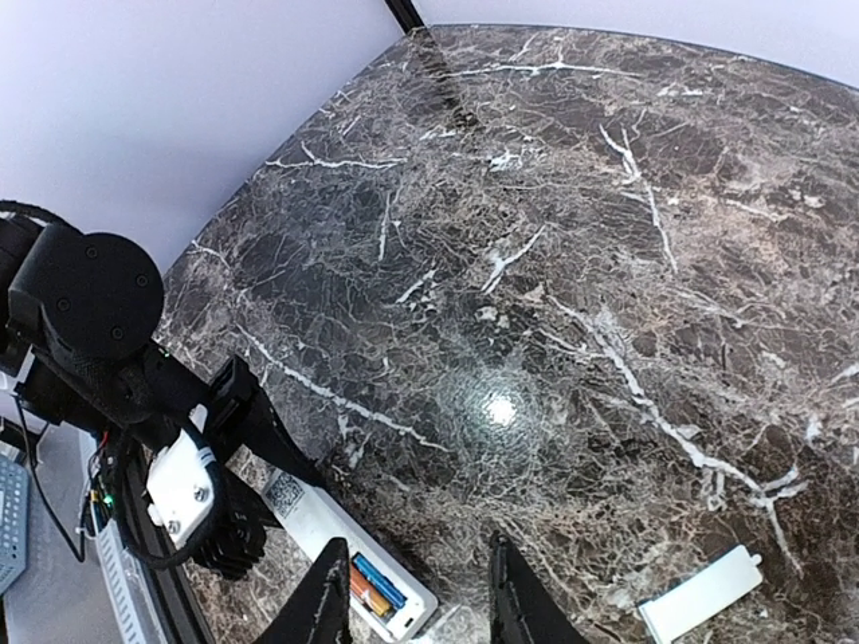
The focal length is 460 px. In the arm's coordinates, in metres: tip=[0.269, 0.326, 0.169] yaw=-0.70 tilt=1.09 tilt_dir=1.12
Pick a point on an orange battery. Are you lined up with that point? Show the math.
Orange battery: pixel (363, 589)
Spot straight below the gripper: (550, 571)
Gap right in the picture ≈ -0.105 m
Gap up in the picture ≈ -0.006 m
Picture right, in the arm's axes = (cos(yaw), sin(yaw)) = (cos(-0.70), sin(-0.70)) = (0.765, -0.644)
Picture up, in the arm's axes = (-sin(yaw), cos(yaw)) = (0.644, 0.765)
Move = gap right × picture right + gap up × picture up = -0.105 × (0.765, -0.644) + (-0.006) × (0.644, 0.765) = (-0.084, 0.063) m
Target = tip + move = (0.269, 0.326) + (-0.084, 0.063) = (0.185, 0.389) m
Distance to move = √((-0.084)² + 0.063²) = 0.105 m
Lined up (within 0.02 m)? 0.105 ≥ 0.02, so no
